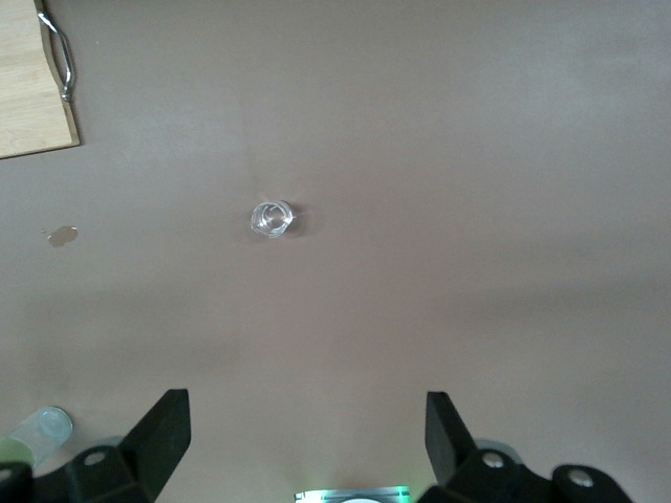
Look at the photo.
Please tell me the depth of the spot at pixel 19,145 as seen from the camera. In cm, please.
58.4cm.

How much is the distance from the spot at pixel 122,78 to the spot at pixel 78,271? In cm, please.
30.6cm.

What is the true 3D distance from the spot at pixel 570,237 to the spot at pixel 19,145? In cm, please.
80.9cm.

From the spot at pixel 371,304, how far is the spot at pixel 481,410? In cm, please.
25.1cm.

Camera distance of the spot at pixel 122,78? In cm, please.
57.2cm.

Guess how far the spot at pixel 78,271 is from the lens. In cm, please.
63.9cm.

